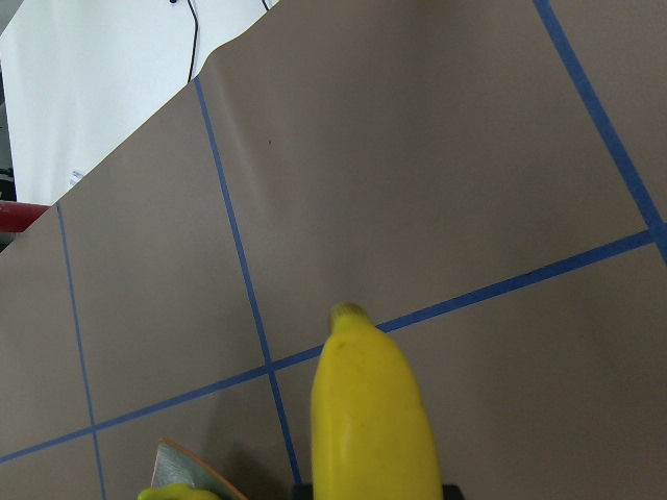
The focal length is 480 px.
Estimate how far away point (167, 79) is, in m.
0.868
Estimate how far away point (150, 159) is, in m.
0.706
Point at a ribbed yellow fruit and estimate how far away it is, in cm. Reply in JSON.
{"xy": [373, 447], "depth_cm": 13.5}
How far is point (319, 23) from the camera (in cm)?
53.4
